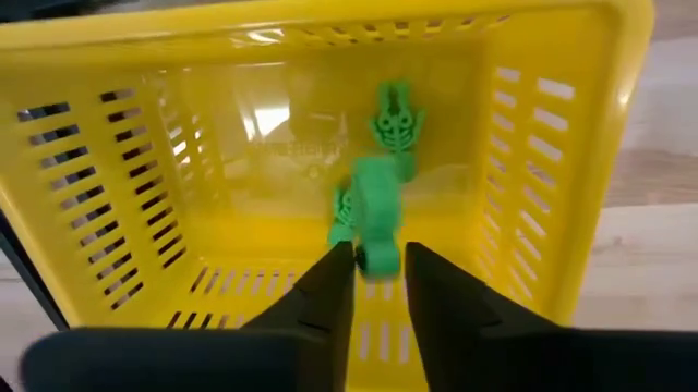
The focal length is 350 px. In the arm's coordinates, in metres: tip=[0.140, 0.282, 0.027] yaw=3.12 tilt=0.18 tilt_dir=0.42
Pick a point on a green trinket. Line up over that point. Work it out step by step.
Green trinket: at (375, 207)
Going straight down, the gripper lands at: (383, 260)
Error right in the image ≈ -0.002 m
Error up in the image ≈ 0.022 m
Image right, in the arm's axes = (cos(yaw), sin(yaw)) = (cos(3.12), sin(3.12)) = (-1.000, 0.022)
Image up, in the arm's axes = (-sin(yaw), cos(yaw)) = (-0.022, -1.000)
Move = error right × image right + error up × image up = -0.002 × (-1.000, 0.022) + 0.022 × (-0.022, -1.000) = (0.002, -0.022) m
Target = tip + move = (0.140, 0.282) + (0.002, -0.022) = (0.142, 0.260) m
Length of the move = √(0.002² + (-0.022)²) = 0.022 m
Already lined up (within 0.02 m)? 0.022 ≥ 0.02, so no
